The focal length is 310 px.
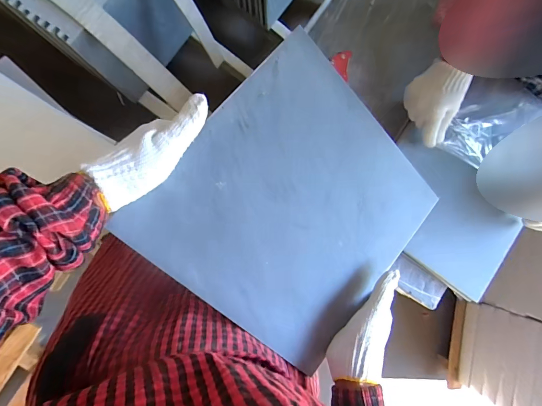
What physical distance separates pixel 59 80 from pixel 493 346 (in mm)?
1760

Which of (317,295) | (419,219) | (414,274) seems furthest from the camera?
(414,274)

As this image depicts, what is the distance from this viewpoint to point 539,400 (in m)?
0.882

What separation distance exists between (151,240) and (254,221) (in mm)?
109

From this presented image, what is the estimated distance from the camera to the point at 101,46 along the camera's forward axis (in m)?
0.710

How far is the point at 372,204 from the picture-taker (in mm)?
407

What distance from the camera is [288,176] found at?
364 mm

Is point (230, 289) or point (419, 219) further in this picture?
point (419, 219)

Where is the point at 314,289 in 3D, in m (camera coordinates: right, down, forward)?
(0.054, 0.107, 0.384)

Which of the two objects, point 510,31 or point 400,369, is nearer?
point 510,31

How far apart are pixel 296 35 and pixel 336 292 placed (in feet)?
1.032

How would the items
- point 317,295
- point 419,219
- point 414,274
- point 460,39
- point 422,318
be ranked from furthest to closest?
point 422,318 → point 414,274 → point 460,39 → point 419,219 → point 317,295

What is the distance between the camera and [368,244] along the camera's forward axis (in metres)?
0.410

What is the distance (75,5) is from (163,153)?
0.597 meters

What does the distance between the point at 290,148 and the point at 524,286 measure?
102.0 centimetres

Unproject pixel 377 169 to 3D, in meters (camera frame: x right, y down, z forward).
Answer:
(0.139, -0.044, 0.402)

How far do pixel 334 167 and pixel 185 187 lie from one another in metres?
0.177

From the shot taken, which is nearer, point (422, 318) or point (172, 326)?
point (172, 326)

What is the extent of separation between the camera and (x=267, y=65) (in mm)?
353

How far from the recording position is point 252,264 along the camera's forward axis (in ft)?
1.186

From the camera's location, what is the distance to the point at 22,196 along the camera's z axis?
236 mm

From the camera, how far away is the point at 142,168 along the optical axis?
0.284m

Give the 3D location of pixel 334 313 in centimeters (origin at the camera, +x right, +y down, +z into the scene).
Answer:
(8.1, 14.0, 39.5)
